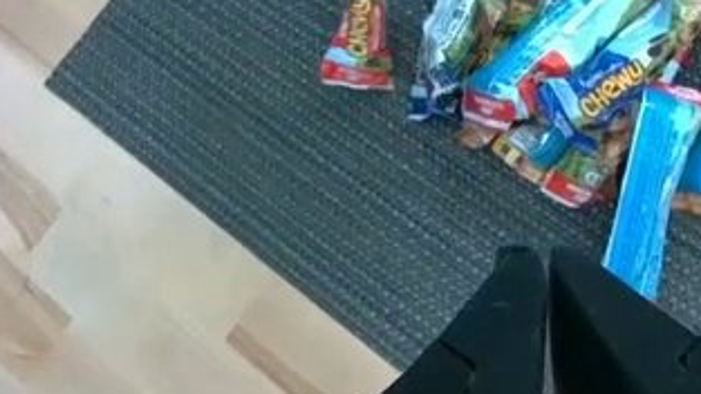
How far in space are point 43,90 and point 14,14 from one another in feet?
0.199

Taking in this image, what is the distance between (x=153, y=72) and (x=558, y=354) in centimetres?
40.0

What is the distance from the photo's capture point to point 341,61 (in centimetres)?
37.8

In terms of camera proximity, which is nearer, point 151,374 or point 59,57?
point 151,374

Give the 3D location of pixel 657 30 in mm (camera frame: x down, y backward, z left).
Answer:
(-76, -312, -140)

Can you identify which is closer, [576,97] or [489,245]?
[576,97]

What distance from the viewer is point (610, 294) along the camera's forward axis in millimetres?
83

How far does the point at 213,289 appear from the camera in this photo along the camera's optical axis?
41.0cm

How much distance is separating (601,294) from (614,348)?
1.5 cm

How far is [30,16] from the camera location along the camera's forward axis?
0.493 meters

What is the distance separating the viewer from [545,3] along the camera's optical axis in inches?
13.92

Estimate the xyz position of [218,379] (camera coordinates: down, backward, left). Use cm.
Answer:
(9.3, -39.8, 6.5)

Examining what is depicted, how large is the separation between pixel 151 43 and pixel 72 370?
0.619 ft

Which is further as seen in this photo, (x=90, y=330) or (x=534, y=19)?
(x=90, y=330)

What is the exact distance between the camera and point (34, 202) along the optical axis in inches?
18.13

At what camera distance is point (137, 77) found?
45.6 cm

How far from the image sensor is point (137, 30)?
1.520 ft

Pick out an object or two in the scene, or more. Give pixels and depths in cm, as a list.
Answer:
- red-and-green bar [363,30]: 37.1 cm
